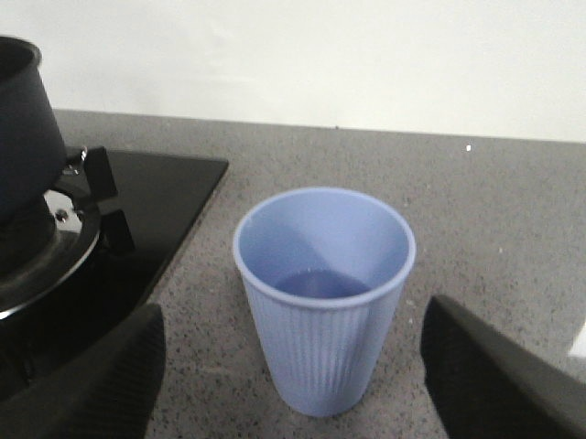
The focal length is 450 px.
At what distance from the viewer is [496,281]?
1.071 ft

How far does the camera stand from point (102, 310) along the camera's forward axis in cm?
30.4

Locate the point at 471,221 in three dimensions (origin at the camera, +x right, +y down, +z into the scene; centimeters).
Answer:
(14.8, 1.0, 38.3)

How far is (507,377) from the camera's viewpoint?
7.6cm

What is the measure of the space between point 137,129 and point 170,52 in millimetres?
97

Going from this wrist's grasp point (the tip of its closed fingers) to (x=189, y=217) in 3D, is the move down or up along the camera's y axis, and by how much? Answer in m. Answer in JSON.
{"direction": "up", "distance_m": 0.026}

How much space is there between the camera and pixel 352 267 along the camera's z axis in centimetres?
24.7

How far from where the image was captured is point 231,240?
0.370 meters

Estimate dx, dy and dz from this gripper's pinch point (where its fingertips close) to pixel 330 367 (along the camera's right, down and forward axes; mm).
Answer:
(15, 40, 89)

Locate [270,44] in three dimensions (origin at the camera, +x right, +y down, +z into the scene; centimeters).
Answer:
(-2.8, -17.7, 48.1)

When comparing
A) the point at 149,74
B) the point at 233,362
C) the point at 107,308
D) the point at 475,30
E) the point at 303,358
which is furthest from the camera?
the point at 149,74

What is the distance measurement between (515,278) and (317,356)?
0.651 ft

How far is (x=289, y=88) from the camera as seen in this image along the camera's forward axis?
50.7cm

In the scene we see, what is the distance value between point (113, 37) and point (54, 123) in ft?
0.745

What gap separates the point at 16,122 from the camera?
0.904 ft

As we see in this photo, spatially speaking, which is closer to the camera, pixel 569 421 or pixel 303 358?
pixel 569 421

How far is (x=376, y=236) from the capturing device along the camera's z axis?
0.228m

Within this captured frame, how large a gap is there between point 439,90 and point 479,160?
8.7 cm

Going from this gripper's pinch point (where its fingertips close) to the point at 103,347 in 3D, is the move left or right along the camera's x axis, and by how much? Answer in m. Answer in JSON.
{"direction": "left", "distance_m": 0.039}

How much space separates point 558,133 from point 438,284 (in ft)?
0.905

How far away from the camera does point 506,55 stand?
0.446m

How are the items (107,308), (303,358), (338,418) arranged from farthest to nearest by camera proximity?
(107,308)
(338,418)
(303,358)

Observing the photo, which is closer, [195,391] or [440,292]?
[195,391]

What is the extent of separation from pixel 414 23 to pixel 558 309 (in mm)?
293

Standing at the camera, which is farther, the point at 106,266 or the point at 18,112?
the point at 106,266

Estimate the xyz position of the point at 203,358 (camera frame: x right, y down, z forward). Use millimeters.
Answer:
(-57, 92, 278)

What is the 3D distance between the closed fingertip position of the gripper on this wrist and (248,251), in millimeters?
100
